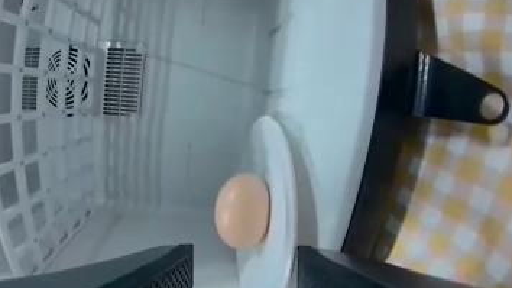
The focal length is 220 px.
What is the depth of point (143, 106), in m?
0.267
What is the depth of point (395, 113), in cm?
8.6
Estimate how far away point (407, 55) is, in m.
0.082
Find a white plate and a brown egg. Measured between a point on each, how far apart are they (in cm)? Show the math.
White plate: pixel (278, 207), depth ≈ 12.7 cm
Brown egg: pixel (242, 210), depth ≈ 14.1 cm
Difference in the image plane ≈ 2.2 cm
Depth difference = 14.1 - 12.7 = 1.4 cm
Distance = √(difference in the image plane² + depth difference²) = √(2.2² + 1.4²) = 2.6 cm
